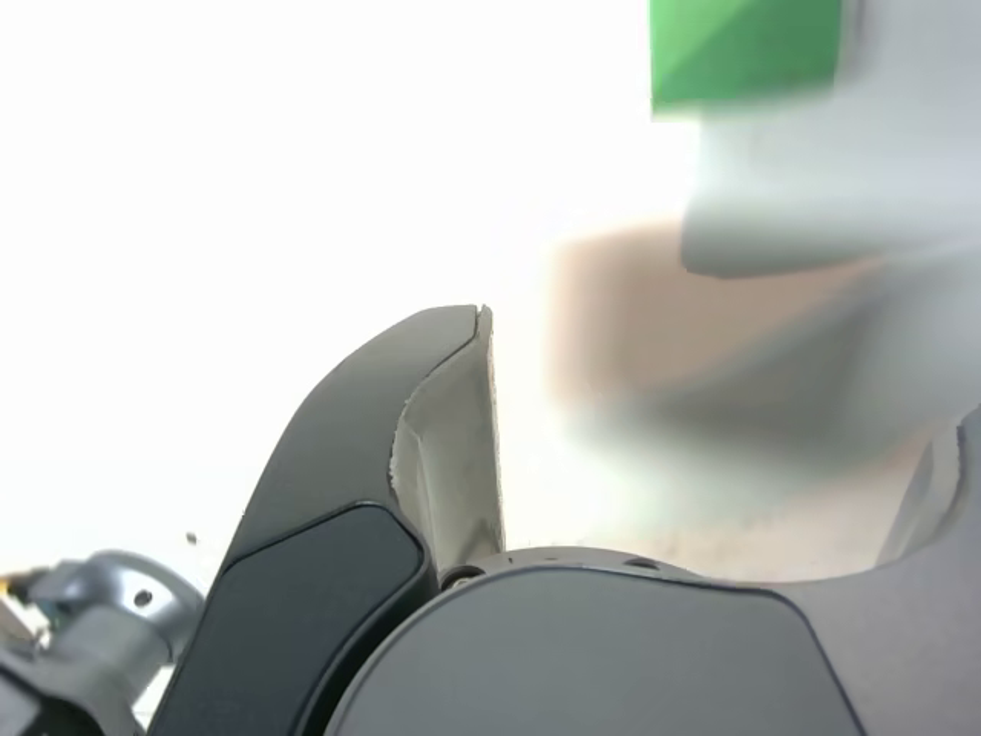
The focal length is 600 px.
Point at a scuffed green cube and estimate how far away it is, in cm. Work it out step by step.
Position in the image: (716, 49)
Edge pixels: (652, 54), (839, 54)
Apparent size = 839 - 652 = 187 px
True size ~ 4.9 cm
Depth = focal length * true size / apparent size = 600 * 4.9 / 187 = 15.7 cm
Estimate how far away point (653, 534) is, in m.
0.267
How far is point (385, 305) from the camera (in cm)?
23.8
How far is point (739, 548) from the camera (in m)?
0.259
